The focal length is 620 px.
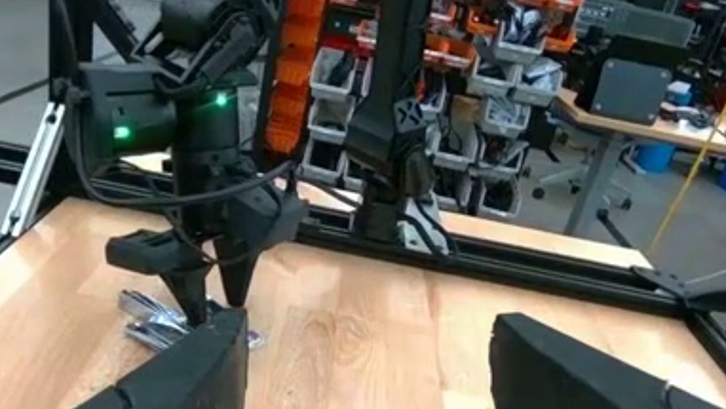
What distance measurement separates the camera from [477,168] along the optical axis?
2.28m

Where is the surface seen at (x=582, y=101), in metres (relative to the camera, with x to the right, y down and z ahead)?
(0.740, -0.348, 2.177)

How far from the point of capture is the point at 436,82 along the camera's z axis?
223.7 cm

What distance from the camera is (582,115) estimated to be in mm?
2116

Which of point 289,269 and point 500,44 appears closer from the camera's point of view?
point 289,269

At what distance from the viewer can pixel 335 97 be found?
228.1 cm

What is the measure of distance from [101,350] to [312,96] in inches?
80.67

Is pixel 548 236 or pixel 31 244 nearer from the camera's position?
pixel 31 244

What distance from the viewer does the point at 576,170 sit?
3600 millimetres

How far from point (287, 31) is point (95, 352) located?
2281 millimetres

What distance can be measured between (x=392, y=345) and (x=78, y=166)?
0.31m

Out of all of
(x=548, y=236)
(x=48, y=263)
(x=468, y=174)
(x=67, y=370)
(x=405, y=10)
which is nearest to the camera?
(x=67, y=370)

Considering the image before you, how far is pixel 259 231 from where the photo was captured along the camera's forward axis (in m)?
0.47

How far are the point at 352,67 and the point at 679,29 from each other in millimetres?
1196

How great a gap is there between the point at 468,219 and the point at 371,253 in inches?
7.52

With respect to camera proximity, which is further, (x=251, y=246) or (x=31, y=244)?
(x=31, y=244)

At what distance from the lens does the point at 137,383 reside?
7.2 cm

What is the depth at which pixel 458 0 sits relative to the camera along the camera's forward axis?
6.877 ft

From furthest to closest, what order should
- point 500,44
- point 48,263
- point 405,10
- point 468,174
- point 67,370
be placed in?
point 468,174 > point 500,44 > point 405,10 > point 48,263 > point 67,370

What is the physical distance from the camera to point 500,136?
7.416 feet

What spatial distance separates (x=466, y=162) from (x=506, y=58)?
1.265 feet

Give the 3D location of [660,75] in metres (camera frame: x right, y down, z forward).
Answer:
(0.972, -0.424, 2.127)

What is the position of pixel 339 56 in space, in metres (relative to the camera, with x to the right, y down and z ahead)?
(-0.095, -0.551, 2.306)
